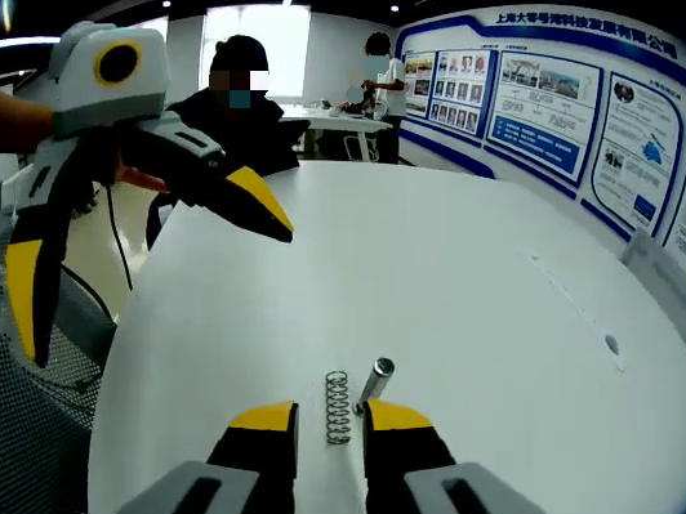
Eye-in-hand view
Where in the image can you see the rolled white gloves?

The camera can't see the rolled white gloves from here.

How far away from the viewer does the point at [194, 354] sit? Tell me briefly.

The point at [194, 354] appears at a camera distance of 184 mm.

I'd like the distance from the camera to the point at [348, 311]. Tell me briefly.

The z-distance from the camera to the point at [348, 311] is 250 mm.

